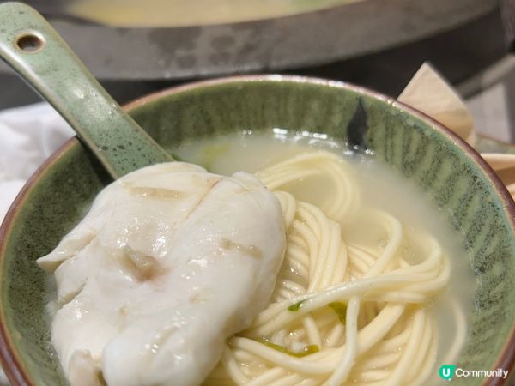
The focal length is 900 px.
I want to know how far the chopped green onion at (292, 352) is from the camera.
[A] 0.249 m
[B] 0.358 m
A
